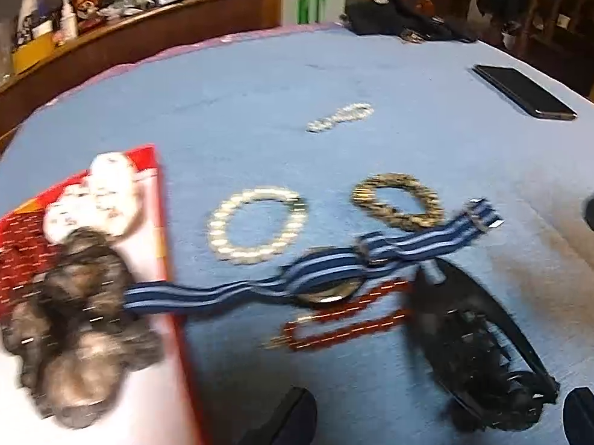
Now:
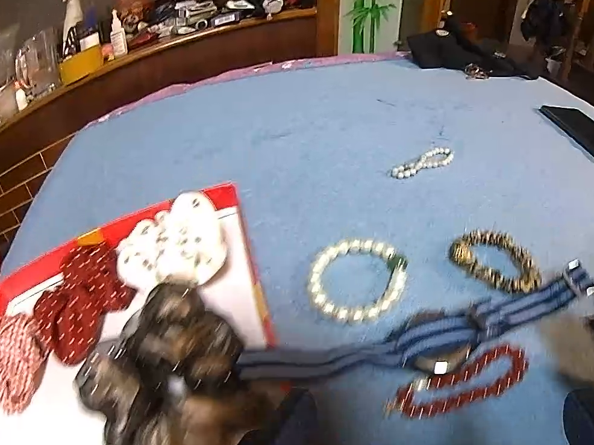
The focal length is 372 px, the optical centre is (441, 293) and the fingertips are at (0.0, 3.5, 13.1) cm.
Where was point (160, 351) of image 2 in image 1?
[61, 286]
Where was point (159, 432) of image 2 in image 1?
[63, 368]
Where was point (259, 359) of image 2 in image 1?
[146, 291]
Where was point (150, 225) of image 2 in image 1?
[76, 188]
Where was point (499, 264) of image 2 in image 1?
[400, 203]
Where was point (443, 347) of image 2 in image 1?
[329, 279]
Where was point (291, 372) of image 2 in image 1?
[175, 302]
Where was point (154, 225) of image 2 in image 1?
[79, 187]
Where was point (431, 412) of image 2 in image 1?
[317, 345]
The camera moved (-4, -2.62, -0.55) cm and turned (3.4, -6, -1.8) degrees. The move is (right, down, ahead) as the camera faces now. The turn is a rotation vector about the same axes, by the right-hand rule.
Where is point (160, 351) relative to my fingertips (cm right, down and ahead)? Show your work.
Match in image 1: (61, 286)
Lens distortion: too large to triangulate
Depth ~ 12.7 cm
Right of the camera ~ -12.3 cm
Down from the camera ~ 2.6 cm
From the fingertips = (right, down, depth) - fingertips = (-12.3, 2.6, 12.7) - (0.0, 3.5, 13.1) = (-12.3, -0.9, -0.4) cm
Between the fingers? no
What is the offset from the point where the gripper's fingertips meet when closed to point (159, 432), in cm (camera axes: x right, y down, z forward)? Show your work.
Match in image 1: (63, 368)
Lens distortion: too large to triangulate
Depth ~ 12.0 cm
Right of the camera ~ -12.5 cm
Down from the camera ~ 6.2 cm
From the fingertips = (right, down, depth) - fingertips = (-12.5, 6.2, 12.0) - (0.0, 3.5, 13.1) = (-12.5, 2.7, -1.1) cm
Between the fingers? no
